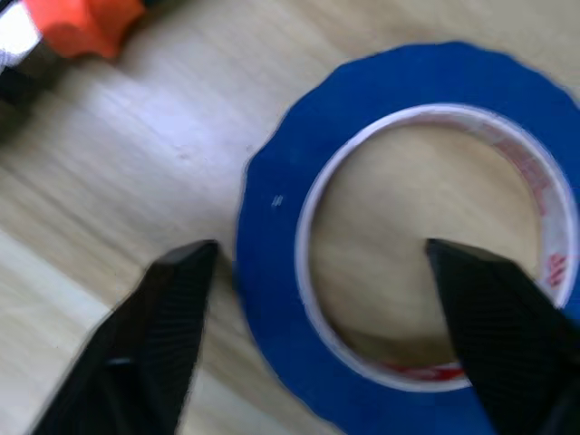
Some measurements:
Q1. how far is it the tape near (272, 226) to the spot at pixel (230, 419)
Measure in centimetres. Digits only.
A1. 5.6

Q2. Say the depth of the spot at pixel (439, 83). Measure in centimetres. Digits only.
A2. 10.2

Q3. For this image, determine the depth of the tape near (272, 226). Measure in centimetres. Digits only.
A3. 9.8

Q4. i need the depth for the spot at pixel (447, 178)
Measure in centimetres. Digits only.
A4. 10.5

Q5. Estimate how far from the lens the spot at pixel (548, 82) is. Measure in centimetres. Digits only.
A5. 10.3

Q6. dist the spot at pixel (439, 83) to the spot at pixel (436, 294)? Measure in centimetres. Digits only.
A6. 6.1

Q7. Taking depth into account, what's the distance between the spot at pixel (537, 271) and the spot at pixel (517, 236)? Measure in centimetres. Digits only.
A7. 1.2

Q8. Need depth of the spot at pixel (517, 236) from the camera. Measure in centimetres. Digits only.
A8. 10.7

